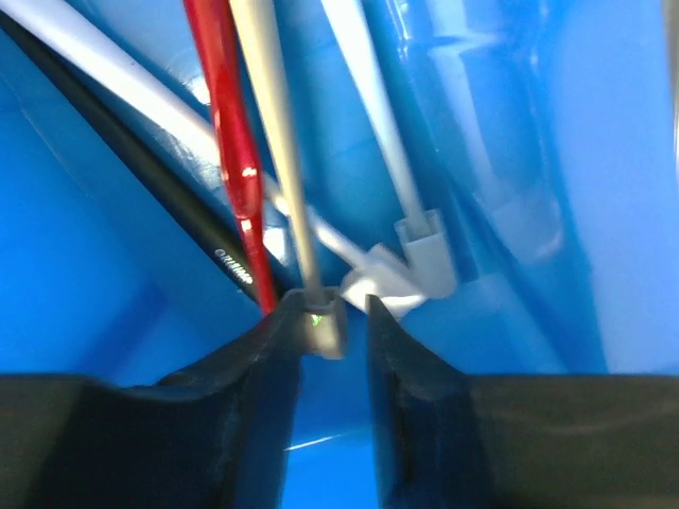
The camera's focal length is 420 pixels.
In this picture, how far from the camera is the spot at (376,140) in cm?
=> approx. 14.5 cm
Estimate the depth separation of the spot at (131,34) relative to the spot at (183,389). I need it in cm.
=> approx. 6.8 cm
Determine the distance from the spot at (376,140) to the spot at (131,34). I need it in cm.
=> approx. 8.6 cm
Of the spot at (306,71) and the spot at (243,490), which lies nearer to the camera?
=> the spot at (243,490)
I'd like the distance from the camera to the spot at (228,37). I need it in cm.
=> approx. 11.9 cm
Quick one: depth of the spot at (24,67) in cm?
=> approx. 13.8 cm
Between the spot at (24,67) and the spot at (243,490), how far is it in cm?
=> approx. 15.1 cm
